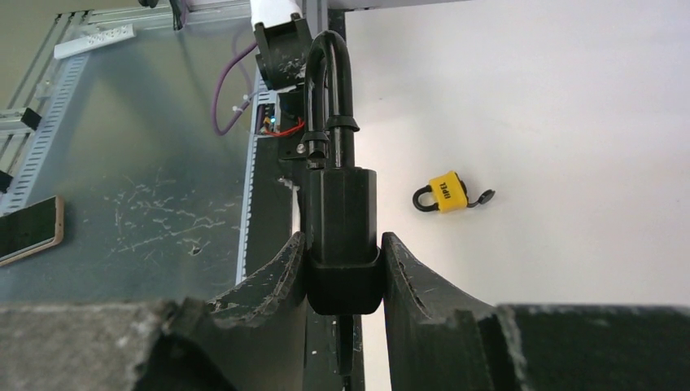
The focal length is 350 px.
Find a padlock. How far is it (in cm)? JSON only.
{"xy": [447, 186], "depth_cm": 44.1}
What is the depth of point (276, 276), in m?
0.10
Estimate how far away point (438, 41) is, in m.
0.61
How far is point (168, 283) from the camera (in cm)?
43.6
